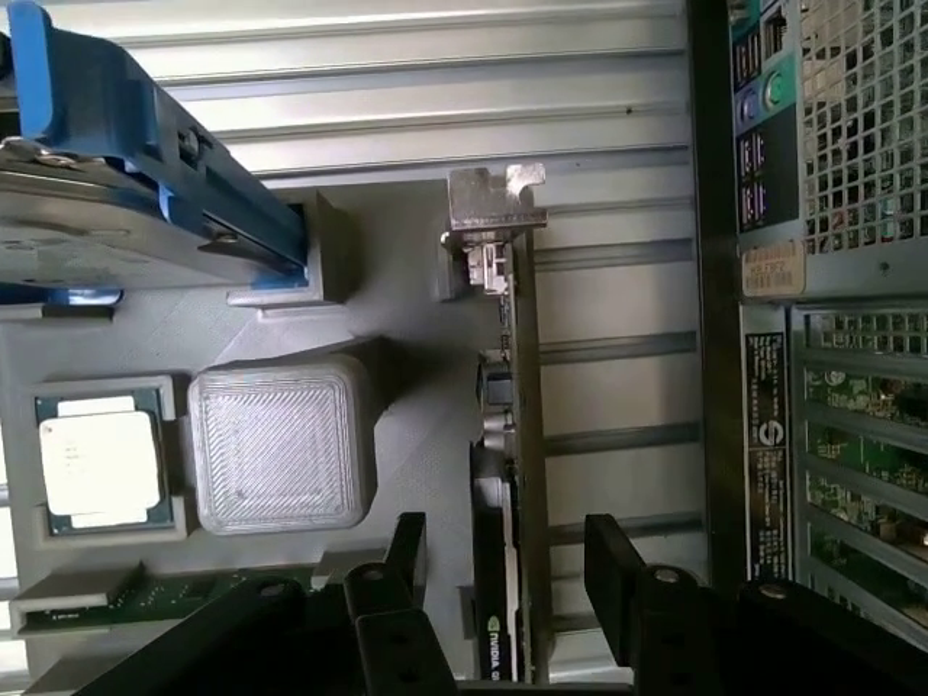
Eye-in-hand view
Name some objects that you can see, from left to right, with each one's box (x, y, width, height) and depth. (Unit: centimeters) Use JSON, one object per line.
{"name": "CPU processor", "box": [35, 377, 151, 168], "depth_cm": 21.3}
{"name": "gray plastic box", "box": [188, 349, 195, 186], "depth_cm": 9.2}

